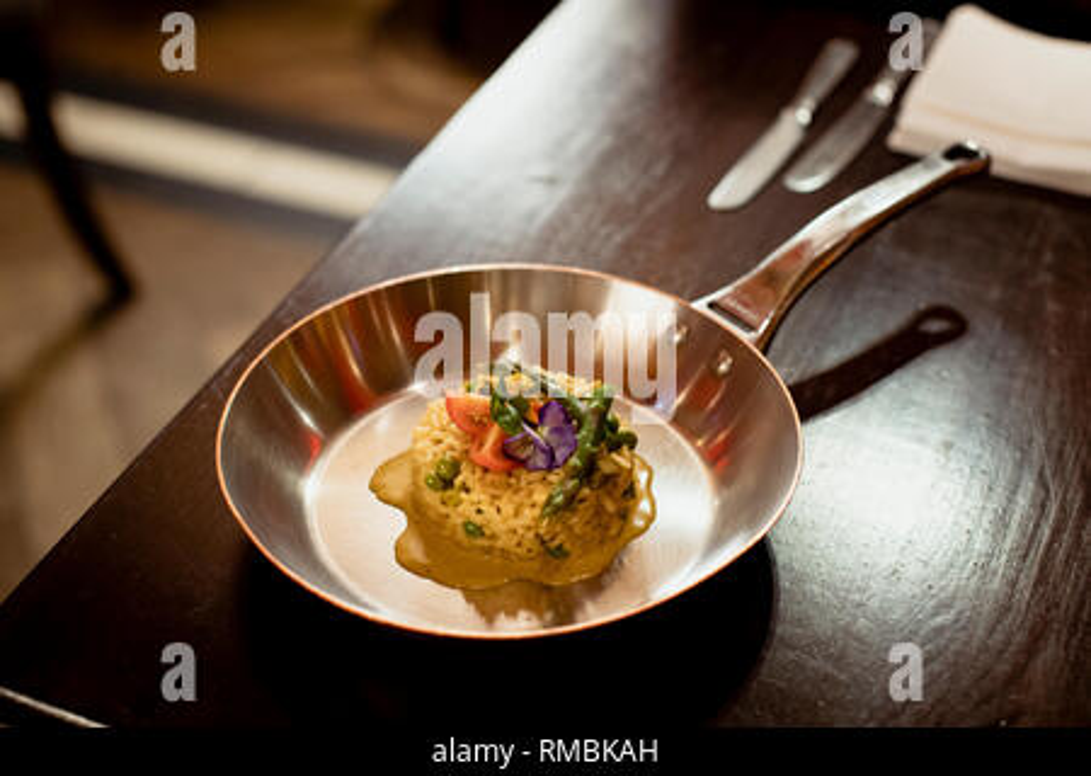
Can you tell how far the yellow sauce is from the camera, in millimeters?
696
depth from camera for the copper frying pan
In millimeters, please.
778
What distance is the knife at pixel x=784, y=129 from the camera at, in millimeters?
971
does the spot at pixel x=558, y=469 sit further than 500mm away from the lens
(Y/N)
Y
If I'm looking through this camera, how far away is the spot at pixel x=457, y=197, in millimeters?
914
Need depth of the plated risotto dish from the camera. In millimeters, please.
696
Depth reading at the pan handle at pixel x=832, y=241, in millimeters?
791
